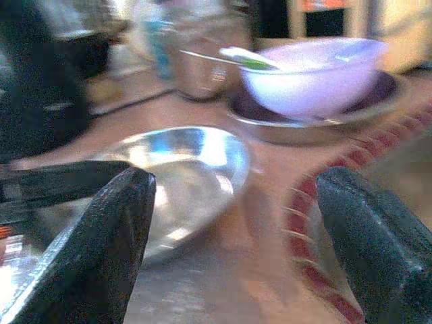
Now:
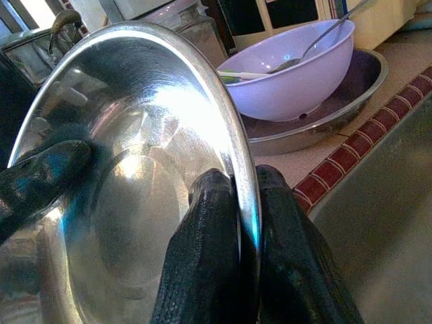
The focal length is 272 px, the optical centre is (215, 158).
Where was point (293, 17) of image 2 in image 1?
[324, 31]
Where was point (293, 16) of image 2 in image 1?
[324, 29]
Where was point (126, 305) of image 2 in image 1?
hidden
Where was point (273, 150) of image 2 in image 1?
[289, 142]
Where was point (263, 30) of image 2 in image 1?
[292, 38]
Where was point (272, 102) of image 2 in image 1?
[297, 96]
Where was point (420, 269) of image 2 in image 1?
hidden
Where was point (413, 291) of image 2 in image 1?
hidden
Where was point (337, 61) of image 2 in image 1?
[364, 70]
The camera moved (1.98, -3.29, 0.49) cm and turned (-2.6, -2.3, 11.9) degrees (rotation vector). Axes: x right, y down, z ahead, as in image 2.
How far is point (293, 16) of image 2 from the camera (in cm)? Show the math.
Match in image 1: (324, 29)
Lens distortion: small
Corrected for the turn = (324, 29) rotated by (2.6, 2.3, -11.9) degrees = (308, -10)
Parallax in y = -10 - 16 = -26 px
Pixels from centre = -10 - 158 = -168 px
Depth = (focal length * move down - pixels from centre * move ahead) / parallax = (272 * (-3.29) - (-168) * 0.49) / (-26) = (-894.88 - (-82.32)) / (-26) = -812.56 / (-26) = 31.3 cm
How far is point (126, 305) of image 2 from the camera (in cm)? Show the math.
Match in image 1: hidden, so can't triangulate
Depth by eye: about 13.4 cm
